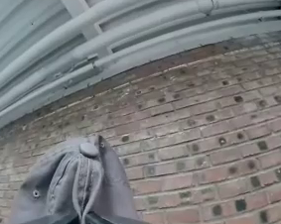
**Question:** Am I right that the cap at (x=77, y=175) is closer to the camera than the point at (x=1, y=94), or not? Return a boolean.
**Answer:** true

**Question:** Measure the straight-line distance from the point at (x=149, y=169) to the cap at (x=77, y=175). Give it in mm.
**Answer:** About 531 mm.

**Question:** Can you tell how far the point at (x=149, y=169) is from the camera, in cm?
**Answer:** It's 59.0 cm away.

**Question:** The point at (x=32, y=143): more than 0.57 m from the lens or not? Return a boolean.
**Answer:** true

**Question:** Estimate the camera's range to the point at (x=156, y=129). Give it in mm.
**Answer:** Around 713 mm.

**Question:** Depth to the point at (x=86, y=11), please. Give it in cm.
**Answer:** 75.6 cm, roughly.

